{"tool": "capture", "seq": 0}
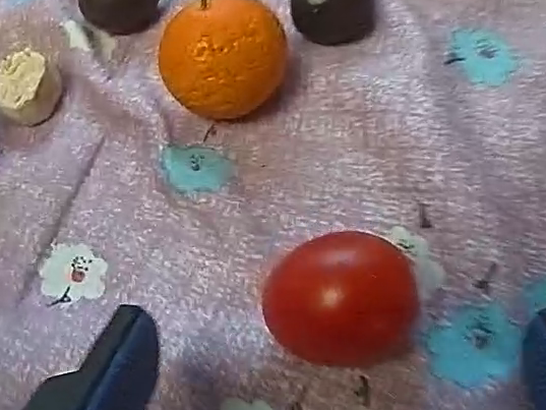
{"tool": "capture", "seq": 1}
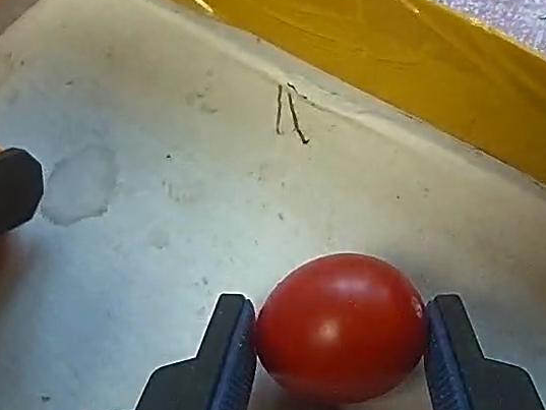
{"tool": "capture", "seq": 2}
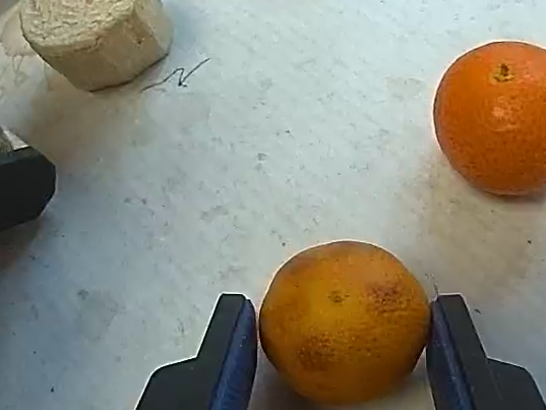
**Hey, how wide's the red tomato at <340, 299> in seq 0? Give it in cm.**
3.2 cm

